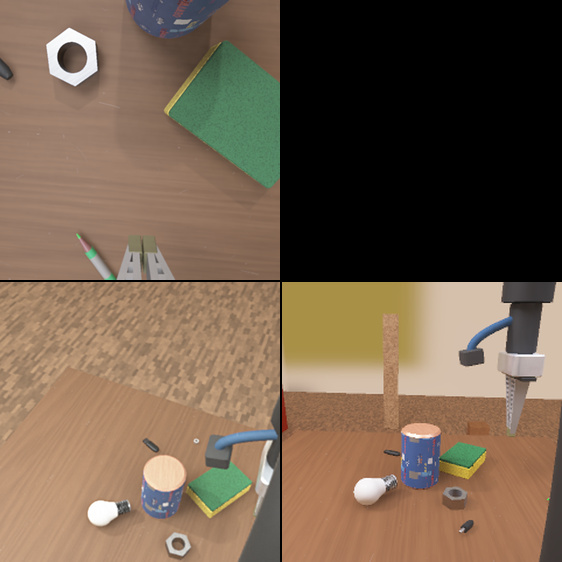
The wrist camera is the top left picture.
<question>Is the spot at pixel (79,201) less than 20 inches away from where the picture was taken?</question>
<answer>Yes.</answer>
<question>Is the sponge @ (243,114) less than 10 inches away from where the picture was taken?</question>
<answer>Yes.</answer>
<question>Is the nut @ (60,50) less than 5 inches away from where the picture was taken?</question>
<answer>No.</answer>
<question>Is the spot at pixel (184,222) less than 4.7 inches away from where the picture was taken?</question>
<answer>No.</answer>
